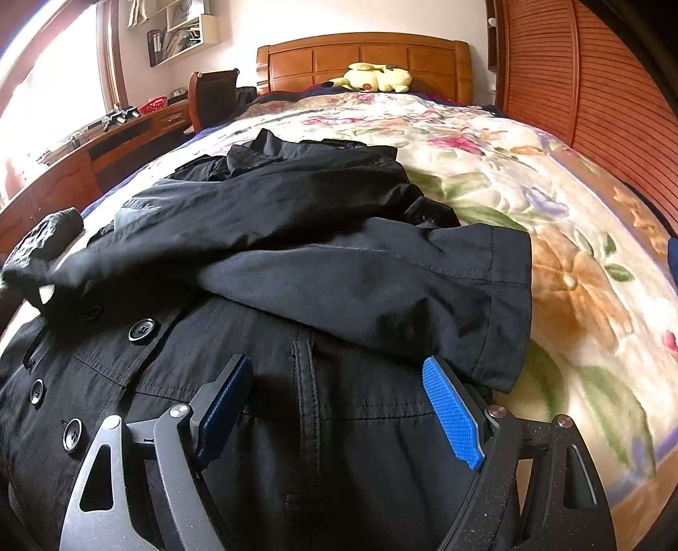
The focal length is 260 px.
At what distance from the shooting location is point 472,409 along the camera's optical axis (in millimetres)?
72

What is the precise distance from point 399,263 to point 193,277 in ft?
0.437

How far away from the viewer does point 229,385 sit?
0.087 m

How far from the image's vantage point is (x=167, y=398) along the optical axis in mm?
104

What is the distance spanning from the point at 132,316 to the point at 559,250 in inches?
15.23

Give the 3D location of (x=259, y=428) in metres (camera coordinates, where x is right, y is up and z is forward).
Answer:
(-0.034, -0.060, 0.099)

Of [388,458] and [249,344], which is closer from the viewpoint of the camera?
[388,458]

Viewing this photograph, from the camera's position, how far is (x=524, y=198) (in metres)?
0.278

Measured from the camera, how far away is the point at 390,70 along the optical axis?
1.082 meters

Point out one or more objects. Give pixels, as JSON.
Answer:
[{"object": "floral bedspread", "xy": [571, 276]}]

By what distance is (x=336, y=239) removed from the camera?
0.178 m

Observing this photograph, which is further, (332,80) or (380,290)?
(332,80)

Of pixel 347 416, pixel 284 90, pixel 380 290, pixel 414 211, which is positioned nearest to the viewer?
pixel 347 416

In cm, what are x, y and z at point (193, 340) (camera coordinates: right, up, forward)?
(-8.4, -2.9, 13.5)

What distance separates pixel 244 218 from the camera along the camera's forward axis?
0.179 m

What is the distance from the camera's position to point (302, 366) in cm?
12.2

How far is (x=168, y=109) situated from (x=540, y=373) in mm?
1921

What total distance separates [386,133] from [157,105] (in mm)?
1669
